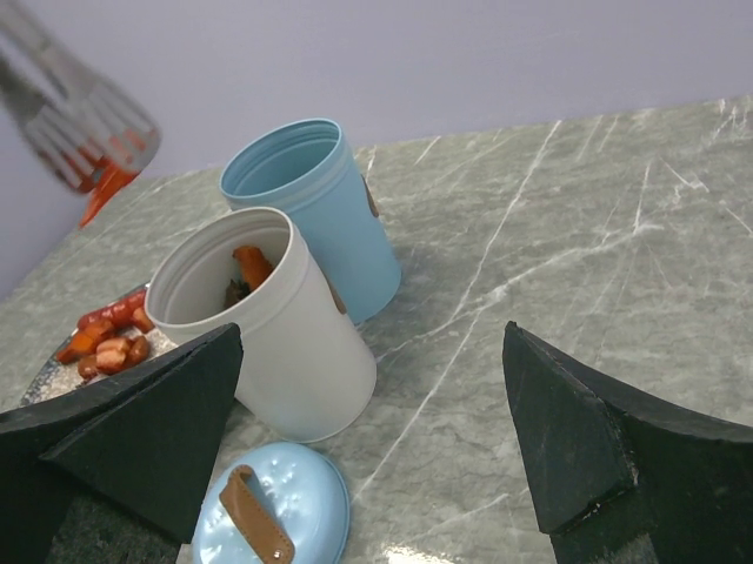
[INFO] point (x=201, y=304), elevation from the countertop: 11 centimeters
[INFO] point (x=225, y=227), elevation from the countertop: 14 centimeters
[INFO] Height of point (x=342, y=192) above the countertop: 12 centimeters
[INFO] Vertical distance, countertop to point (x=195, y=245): 14 centimeters
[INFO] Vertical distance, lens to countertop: 31 centimeters
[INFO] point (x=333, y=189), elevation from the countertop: 13 centimeters
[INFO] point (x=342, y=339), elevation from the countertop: 6 centimeters
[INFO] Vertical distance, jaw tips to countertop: 20 centimeters
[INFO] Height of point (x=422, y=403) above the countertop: 0 centimeters
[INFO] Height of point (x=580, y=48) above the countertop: 8 centimeters
